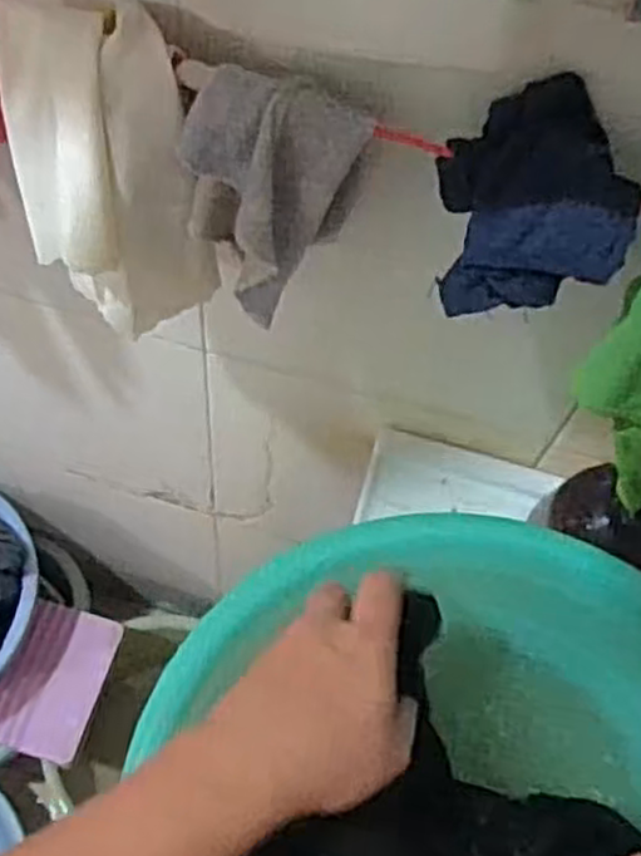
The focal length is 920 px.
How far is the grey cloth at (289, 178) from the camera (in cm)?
43.4
